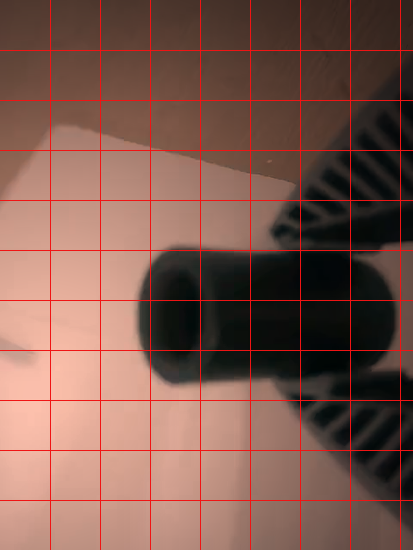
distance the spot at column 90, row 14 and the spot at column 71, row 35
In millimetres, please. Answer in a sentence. It comes to 19 millimeters.
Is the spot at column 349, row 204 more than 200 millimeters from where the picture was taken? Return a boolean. False
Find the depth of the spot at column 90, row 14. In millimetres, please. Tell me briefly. 278 millimeters from the camera.
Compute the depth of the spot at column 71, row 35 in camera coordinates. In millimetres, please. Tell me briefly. Somewhere near 279 millimeters.
